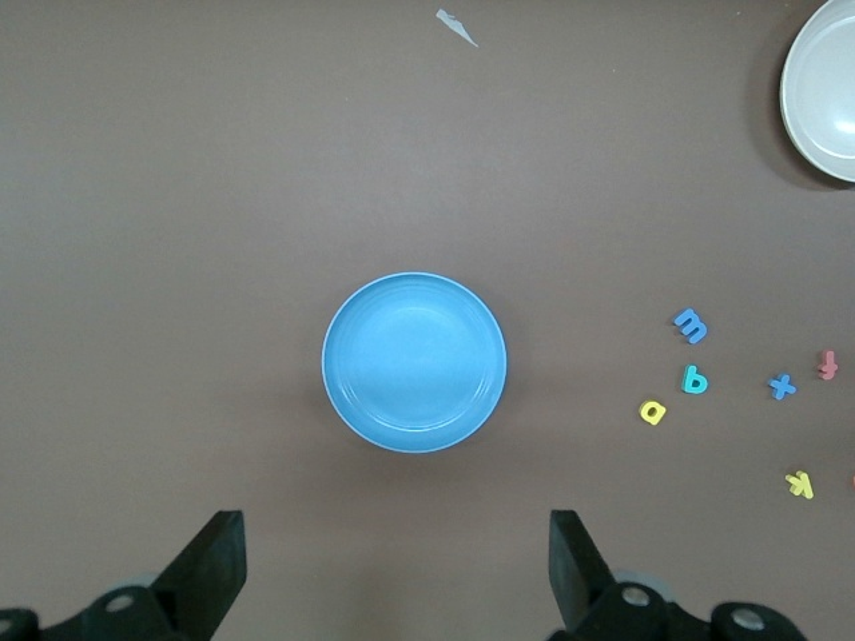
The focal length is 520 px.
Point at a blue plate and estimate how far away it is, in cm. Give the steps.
Pixel: (414, 361)
Endpoints: (322, 362), (505, 362)
Size in the image = 505 − 322 = 183 px
True size ≈ 19.7 cm
Depth = focal length × true size ÷ size in the image = 520 × 19.7 ÷ 183 = 56.0 cm
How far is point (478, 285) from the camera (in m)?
0.57
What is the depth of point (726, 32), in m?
0.54
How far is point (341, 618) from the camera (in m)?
0.62
